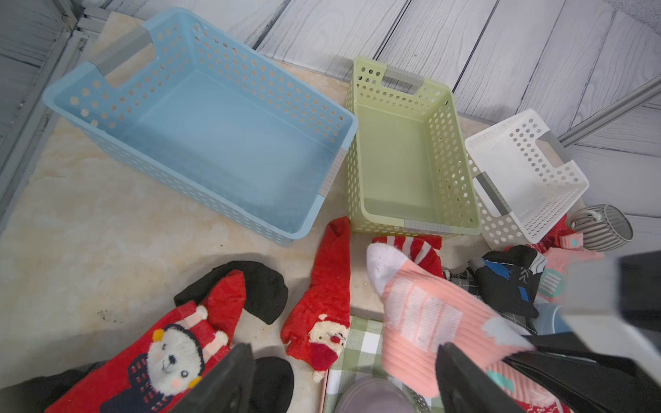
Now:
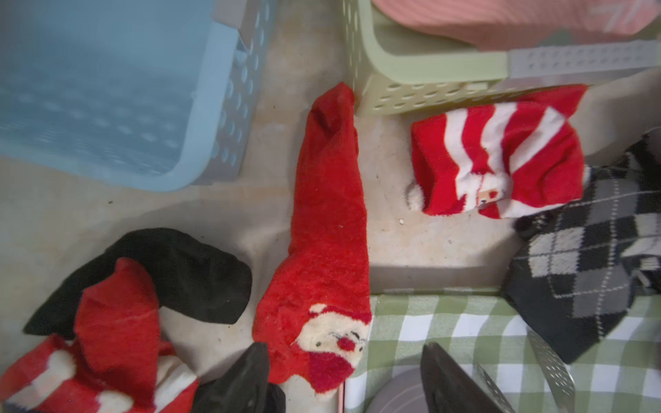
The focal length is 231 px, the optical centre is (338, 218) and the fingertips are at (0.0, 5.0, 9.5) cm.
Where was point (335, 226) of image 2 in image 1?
[335, 277]
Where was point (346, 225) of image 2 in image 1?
[340, 277]
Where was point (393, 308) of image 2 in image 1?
[359, 326]
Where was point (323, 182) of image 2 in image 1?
[331, 256]
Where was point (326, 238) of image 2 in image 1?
[329, 282]
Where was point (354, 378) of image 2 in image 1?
[335, 370]
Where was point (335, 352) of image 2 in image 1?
[328, 345]
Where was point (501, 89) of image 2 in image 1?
[408, 231]
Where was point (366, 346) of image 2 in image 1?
[343, 349]
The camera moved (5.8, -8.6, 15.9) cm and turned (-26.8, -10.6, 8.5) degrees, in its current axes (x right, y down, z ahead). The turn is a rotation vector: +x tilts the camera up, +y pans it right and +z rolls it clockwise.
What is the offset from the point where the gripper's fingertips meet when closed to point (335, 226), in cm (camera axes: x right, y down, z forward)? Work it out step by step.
In image 1: (335, 277)
Lens distortion: small, but non-square pixels can throw off triangulation
Depth by eye ≈ 14.9 cm
Right of the camera = (x - centre x) · depth / focal length = (335 - 338) · 14.9 / 231 = -0.2 cm
Down from the camera = (y - centre y) · depth / focal length = (226 - 218) · 14.9 / 231 = 0.5 cm
Offset = (right, down, depth) - fingertips = (-0.2, 0.5, 14.9) - (0.0, 5.0, 9.5) = (-0.2, -4.5, 5.4) cm
Between the fingers? no
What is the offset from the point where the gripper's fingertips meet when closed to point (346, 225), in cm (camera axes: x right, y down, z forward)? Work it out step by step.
In image 1: (340, 277)
Lens distortion: small, but non-square pixels can throw off triangulation
Depth by eye ≈ 14.9 cm
Right of the camera = (x - centre x) · depth / focal length = (346 - 338) · 14.9 / 231 = 0.5 cm
Down from the camera = (y - centre y) · depth / focal length = (225 - 218) · 14.9 / 231 = 0.5 cm
Offset = (right, down, depth) - fingertips = (0.5, 0.5, 14.9) - (0.0, 5.0, 9.5) = (0.5, -4.5, 5.4) cm
Between the fingers? no
